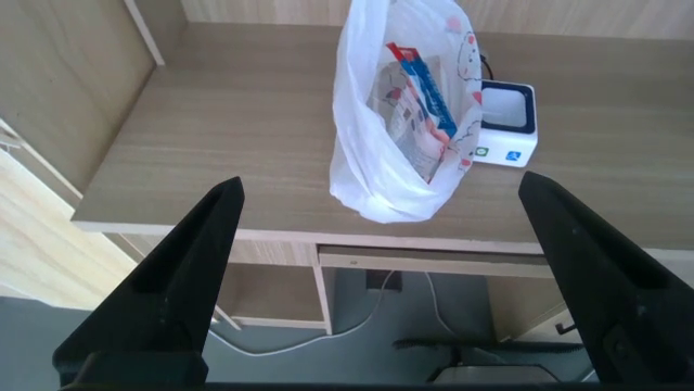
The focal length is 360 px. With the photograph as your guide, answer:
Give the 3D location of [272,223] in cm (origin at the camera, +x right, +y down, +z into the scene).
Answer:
(-8.8, 2.4, 46.4)

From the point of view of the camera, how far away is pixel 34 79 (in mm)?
434

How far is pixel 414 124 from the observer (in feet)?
1.387

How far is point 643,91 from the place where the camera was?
617 millimetres

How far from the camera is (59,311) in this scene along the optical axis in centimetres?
112.6

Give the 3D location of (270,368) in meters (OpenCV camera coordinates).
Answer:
(-0.196, 0.454, 1.006)

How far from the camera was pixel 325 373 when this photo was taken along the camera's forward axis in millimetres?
1001

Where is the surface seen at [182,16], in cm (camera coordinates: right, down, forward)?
(-30.4, -35.9, 69.3)

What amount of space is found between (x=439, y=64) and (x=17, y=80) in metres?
0.534

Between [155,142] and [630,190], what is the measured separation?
0.686 meters

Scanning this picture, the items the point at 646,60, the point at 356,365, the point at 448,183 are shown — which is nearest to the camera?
the point at 448,183

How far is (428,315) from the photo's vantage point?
1086 millimetres

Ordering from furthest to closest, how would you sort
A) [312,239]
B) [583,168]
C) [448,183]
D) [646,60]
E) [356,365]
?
[356,365] > [646,60] > [583,168] > [312,239] > [448,183]

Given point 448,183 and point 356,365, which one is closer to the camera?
point 448,183

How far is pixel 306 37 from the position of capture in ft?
2.285

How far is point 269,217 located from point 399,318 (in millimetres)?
740

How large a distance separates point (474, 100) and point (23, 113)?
0.549 meters

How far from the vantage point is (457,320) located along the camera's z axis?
1075mm

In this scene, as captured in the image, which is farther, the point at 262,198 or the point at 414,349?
the point at 414,349

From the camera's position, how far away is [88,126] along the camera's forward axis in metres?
0.518

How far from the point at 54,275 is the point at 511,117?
95.0cm

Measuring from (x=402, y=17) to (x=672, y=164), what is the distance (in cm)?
45.2

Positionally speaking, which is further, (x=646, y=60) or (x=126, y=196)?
(x=646, y=60)
